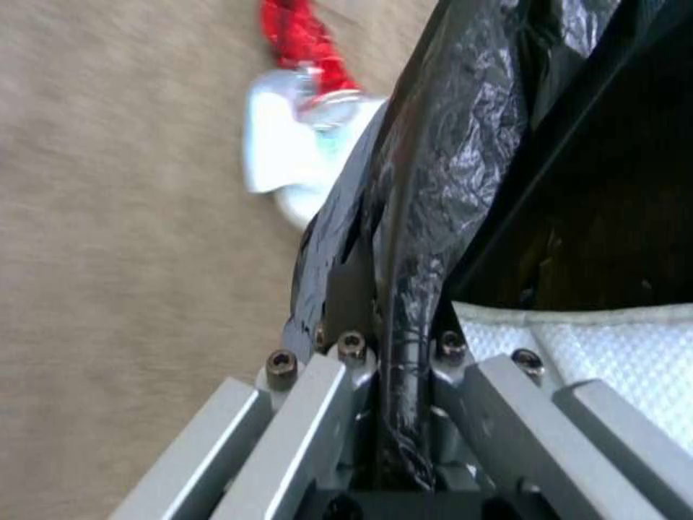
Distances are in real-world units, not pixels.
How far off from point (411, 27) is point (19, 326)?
1.532 ft

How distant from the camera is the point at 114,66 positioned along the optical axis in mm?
285

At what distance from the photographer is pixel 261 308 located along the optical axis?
307 millimetres

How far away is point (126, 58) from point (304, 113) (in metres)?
0.152

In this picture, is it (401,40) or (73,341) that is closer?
(73,341)

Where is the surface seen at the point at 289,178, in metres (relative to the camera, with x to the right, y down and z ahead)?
(-0.051, -0.056, 0.320)

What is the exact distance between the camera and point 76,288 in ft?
0.814

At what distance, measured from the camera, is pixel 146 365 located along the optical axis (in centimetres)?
26.0

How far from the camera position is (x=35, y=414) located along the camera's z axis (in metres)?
0.227

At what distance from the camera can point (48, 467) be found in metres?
0.225

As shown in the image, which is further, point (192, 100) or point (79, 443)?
point (192, 100)

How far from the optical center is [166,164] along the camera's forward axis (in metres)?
0.291

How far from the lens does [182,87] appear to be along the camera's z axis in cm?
30.8

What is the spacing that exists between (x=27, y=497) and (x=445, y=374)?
10.77 inches

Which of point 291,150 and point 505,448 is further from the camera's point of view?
point 291,150

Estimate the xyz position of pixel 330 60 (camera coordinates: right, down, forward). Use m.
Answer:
(-0.016, -0.159, 0.370)

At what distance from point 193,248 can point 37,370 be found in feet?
0.382
